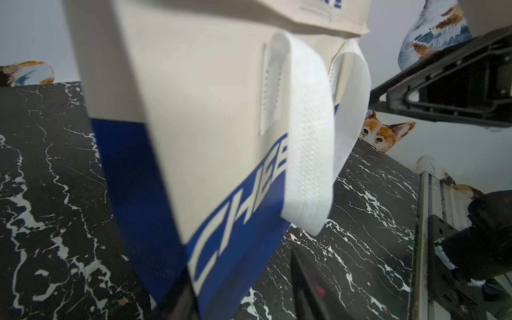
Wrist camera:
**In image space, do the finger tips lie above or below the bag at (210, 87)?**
below

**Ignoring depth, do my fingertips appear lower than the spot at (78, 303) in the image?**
no

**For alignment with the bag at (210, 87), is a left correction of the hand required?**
yes

